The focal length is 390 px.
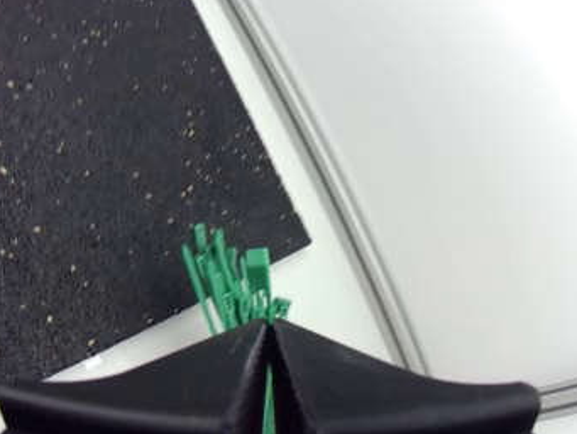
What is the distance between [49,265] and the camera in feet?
0.843

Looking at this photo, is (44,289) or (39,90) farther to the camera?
(39,90)

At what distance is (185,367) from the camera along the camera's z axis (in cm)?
6.2

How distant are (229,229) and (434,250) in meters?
0.309

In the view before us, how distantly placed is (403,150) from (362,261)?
17.6cm

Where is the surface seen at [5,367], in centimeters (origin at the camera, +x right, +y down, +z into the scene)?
(-19.9, 10.5, 20.2)

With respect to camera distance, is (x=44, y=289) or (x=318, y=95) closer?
(x=44, y=289)

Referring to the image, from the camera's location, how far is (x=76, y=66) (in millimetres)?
333

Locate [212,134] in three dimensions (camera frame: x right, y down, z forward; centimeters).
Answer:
(-8.9, -9.7, 44.1)

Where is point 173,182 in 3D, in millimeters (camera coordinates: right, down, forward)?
(-116, -35, 377)

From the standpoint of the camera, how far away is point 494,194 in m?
0.467

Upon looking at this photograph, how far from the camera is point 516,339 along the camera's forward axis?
0.483 meters

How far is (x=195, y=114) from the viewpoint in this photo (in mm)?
434

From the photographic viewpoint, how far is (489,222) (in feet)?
1.576

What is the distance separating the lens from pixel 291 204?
49.9 cm

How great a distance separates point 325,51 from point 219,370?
1.897ft

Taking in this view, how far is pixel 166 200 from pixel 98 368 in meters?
0.171

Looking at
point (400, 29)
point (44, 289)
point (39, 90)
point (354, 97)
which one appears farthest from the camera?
point (354, 97)

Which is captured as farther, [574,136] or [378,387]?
[574,136]

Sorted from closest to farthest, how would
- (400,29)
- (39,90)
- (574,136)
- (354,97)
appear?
1. (39,90)
2. (574,136)
3. (400,29)
4. (354,97)

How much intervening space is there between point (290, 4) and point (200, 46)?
0.625 ft

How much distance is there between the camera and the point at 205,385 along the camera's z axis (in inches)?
2.05

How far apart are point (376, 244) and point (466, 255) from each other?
0.139m
